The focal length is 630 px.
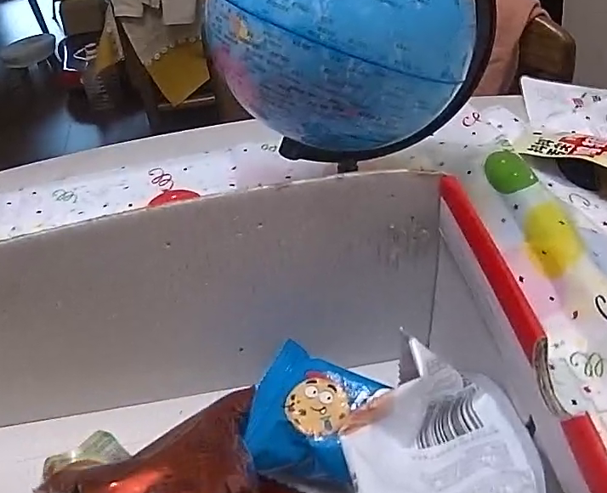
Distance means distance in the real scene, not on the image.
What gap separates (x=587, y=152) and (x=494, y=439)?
300 mm

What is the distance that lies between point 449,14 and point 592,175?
216mm

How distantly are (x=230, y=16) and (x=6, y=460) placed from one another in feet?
0.791

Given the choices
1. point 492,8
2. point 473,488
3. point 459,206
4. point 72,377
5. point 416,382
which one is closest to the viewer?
point 473,488

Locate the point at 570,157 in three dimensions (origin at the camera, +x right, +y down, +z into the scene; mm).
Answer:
(193, -70, 427)

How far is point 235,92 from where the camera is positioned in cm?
31.2

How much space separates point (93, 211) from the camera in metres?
0.443

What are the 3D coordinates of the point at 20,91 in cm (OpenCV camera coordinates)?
(-121.1, -73.4, 257.3)

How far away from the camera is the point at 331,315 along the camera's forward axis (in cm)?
29.0

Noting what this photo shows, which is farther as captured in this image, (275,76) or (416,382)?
(275,76)

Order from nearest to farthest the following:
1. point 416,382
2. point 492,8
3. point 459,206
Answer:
point 416,382 → point 459,206 → point 492,8

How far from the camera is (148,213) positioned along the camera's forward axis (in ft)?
0.799

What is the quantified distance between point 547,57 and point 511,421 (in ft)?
1.970

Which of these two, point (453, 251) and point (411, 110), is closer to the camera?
point (453, 251)

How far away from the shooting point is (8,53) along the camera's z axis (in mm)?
2583

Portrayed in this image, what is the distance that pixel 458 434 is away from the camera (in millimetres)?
205

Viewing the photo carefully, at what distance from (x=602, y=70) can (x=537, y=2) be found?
35.6 centimetres

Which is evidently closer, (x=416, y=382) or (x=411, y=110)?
(x=416, y=382)

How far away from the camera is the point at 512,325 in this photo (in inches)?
7.88

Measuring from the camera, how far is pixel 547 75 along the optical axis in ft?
2.278

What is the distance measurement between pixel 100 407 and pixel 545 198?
11.38 inches

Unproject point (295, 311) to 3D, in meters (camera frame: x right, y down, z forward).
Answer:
(-0.004, 0.029, 0.285)

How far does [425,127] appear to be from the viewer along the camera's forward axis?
320mm
